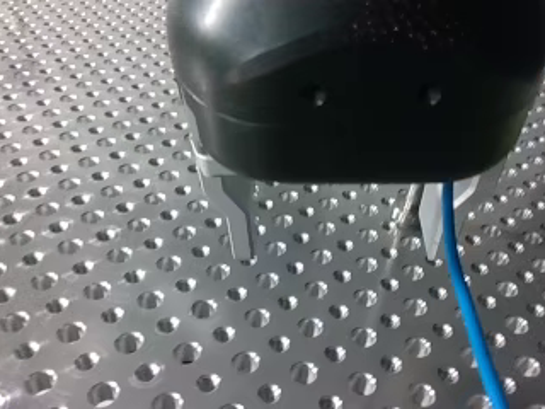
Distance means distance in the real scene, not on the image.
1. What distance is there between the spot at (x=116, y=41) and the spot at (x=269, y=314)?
approximately 28.3 cm
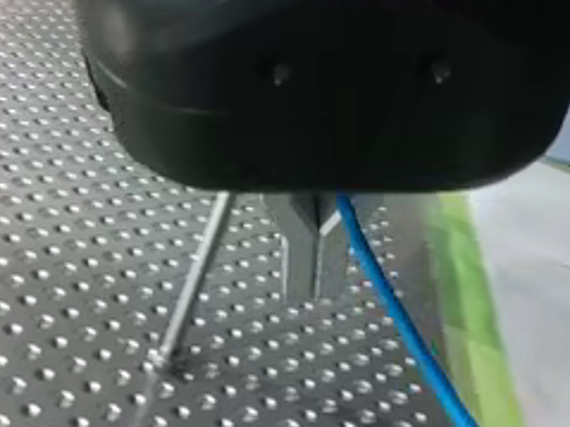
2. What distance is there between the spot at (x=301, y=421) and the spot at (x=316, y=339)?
approximately 6.0 cm
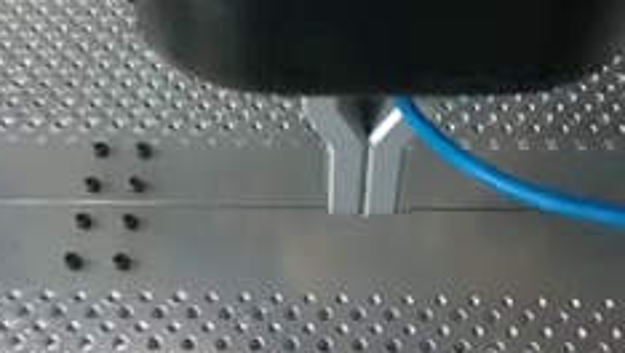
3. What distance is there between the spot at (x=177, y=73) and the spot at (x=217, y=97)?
approximately 4.0 cm
